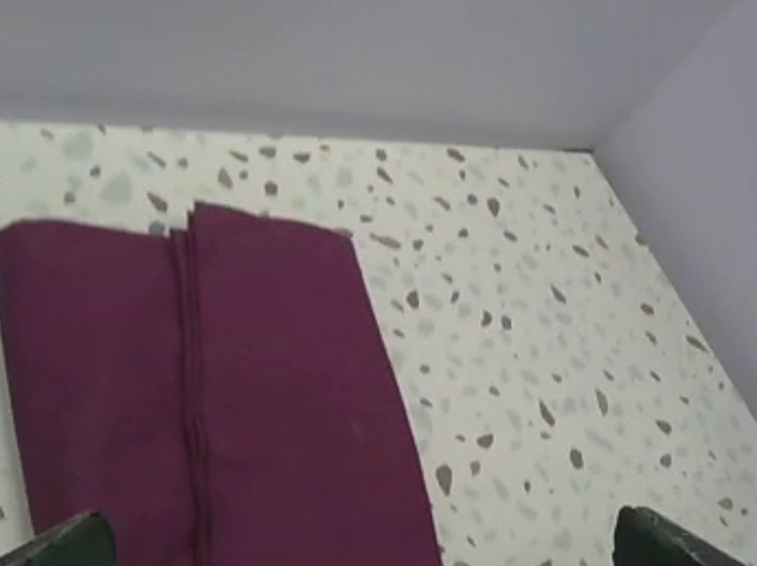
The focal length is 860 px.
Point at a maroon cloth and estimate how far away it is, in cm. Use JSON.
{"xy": [205, 389], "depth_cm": 52.5}
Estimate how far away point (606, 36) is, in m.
0.838
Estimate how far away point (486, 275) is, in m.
0.778
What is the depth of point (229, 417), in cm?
52.5
